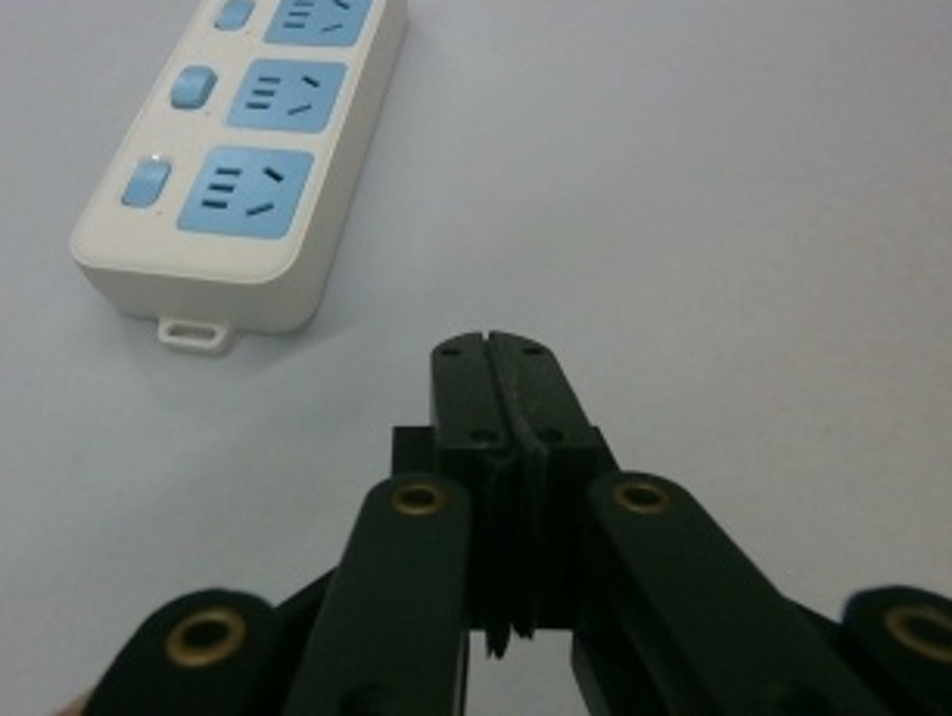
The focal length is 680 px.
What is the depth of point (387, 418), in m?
0.19
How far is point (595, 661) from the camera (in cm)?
7.1
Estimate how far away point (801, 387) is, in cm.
19.0
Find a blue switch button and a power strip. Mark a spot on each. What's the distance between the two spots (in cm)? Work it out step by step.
Blue switch button: pixel (144, 185), depth: about 20.4 cm
Power strip: pixel (206, 238), depth: about 19.3 cm
Gap across the image: about 2.9 cm
Depth gap = 20.4 - 19.3 = 1.1 cm
Distance = sqrt(gap across the image^2 + depth gap^2) = sqrt(2.9^2 + 1.1^2) = 3.1 cm
